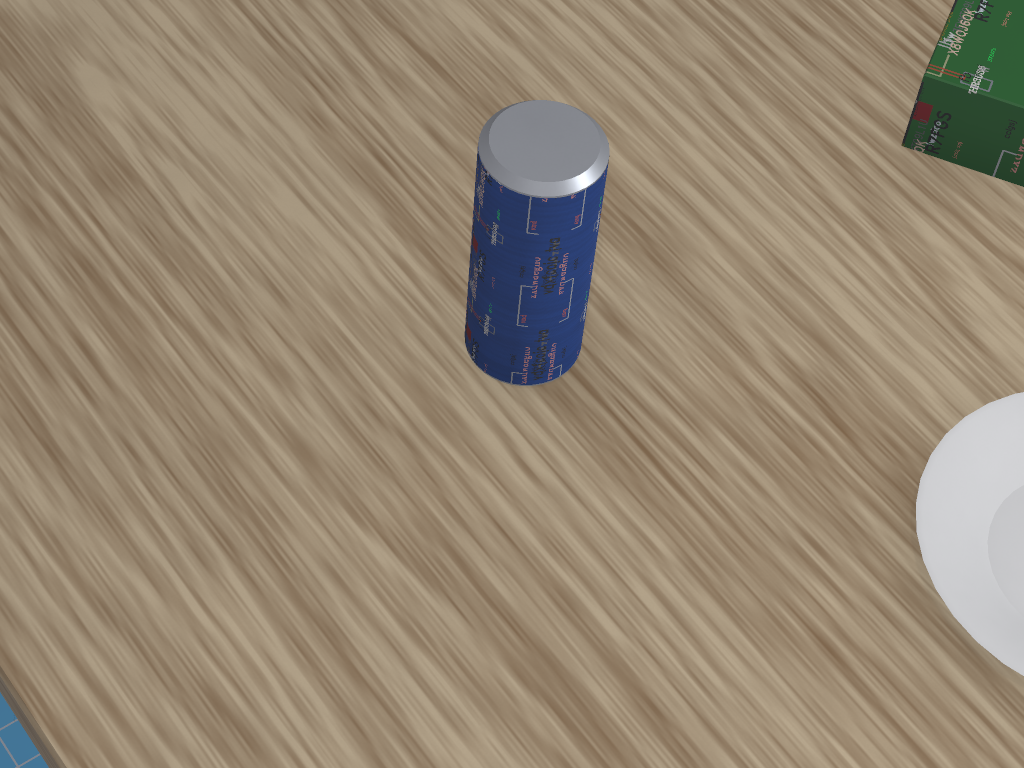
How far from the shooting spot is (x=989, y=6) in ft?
3.21

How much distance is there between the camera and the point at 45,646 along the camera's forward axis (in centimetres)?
79.2

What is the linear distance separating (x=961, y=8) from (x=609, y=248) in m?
0.22

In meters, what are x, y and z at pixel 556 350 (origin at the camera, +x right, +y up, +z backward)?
(0.019, 0.015, -0.863)

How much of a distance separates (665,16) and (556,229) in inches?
10.96

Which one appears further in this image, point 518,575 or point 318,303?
point 318,303

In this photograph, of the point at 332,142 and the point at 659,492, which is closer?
the point at 659,492

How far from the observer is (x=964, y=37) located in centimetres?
96.4

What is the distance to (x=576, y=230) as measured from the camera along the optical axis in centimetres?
80.1

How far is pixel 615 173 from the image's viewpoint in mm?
964

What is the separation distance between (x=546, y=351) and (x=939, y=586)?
19.4cm

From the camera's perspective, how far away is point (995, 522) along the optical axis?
85.1 cm

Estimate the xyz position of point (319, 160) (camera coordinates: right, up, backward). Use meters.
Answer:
(-0.093, 0.108, -0.957)

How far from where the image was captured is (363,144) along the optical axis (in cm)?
96.5

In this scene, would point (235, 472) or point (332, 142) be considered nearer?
point (235, 472)

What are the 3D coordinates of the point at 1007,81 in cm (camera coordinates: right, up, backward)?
(23.8, 14.5, -94.7)

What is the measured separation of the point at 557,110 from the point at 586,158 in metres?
0.03

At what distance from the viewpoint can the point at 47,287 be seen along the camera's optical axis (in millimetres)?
900

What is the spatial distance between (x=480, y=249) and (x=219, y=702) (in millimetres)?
213

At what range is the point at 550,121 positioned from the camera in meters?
0.80

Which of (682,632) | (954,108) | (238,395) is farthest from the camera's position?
(954,108)

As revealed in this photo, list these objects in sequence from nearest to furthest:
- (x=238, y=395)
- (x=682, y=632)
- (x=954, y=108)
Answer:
(x=682, y=632) < (x=238, y=395) < (x=954, y=108)

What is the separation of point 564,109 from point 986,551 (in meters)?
0.26
